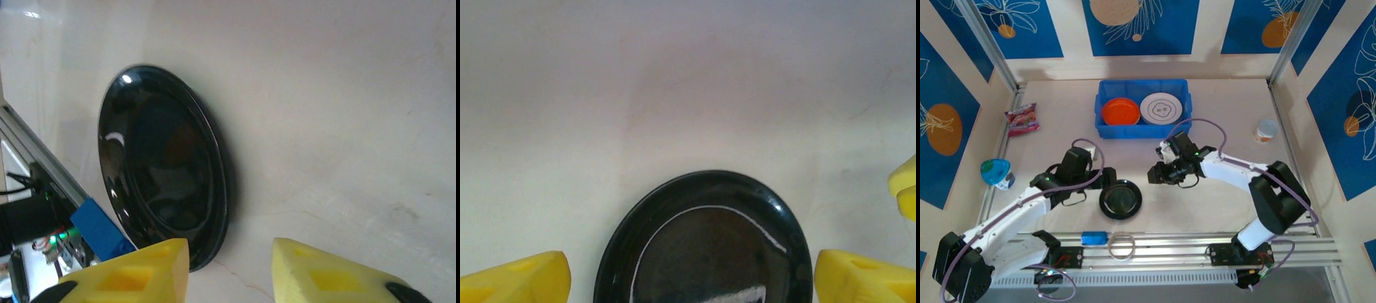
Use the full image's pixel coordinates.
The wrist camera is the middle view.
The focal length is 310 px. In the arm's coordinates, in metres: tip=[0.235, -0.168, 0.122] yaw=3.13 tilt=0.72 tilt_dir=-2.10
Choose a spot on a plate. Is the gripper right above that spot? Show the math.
Plate: pixel (706, 261)
Going straight down, the gripper lands at: (629, 237)
Offset right in the picture ≈ 0.052 m
Offset up in the picture ≈ -0.018 m
Picture right, in the arm's axes = (cos(yaw), sin(yaw)) = (cos(3.13), sin(3.13)) = (-1.000, 0.012)
Picture up, in the arm's axes = (-sin(yaw), cos(yaw)) = (-0.012, -1.000)
Move = offset right × picture right + offset up × picture up = 0.052 × (-1.000, 0.012) + (-0.018) × (-0.012, -1.000) = (-0.052, 0.019) m
Goal = tip + move = (0.235, -0.168) + (-0.052, 0.019) = (0.183, -0.149) m
Distance to move = √((-0.052)² + 0.019²) = 0.055 m
Lined up (within 0.02 m)? 0.055 ≥ 0.02, so no
